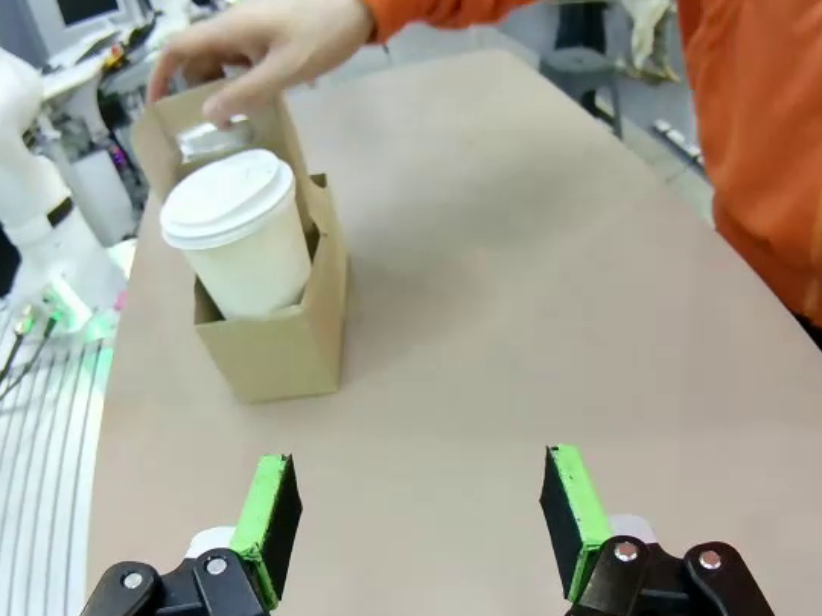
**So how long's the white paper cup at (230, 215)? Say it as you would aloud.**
Eleven centimetres

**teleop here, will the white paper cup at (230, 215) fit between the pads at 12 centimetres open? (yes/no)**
Yes

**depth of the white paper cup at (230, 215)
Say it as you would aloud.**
Thirty-one centimetres

